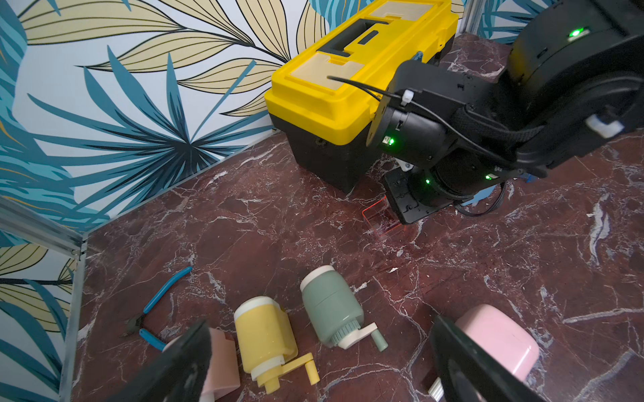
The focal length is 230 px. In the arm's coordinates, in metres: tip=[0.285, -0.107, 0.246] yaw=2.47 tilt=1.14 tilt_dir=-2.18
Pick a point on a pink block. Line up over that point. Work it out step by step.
Pink block: at (223, 358)
Going straight down, the gripper lands at: (347, 368)
Offset right in the image ≈ -0.145 m
Offset up in the image ≈ 0.007 m
Image right, in the arm's axes = (cos(yaw), sin(yaw)) = (cos(2.47), sin(2.47)) = (-0.783, 0.622)
Image up, in the arm's axes = (-sin(yaw), cos(yaw)) = (-0.622, -0.783)
Move = offset right * image right + offset up * image up = -0.145 * (-0.783, 0.622) + 0.007 * (-0.622, -0.783) = (0.109, -0.096) m
Goal = tip + move = (0.285, -0.107) + (0.109, -0.096) = (0.394, -0.203) m
Length of the move = sqrt(0.109^2 + (-0.096)^2) = 0.145 m
Already lined up (within 0.02 m)? 0.145 >= 0.02, so no
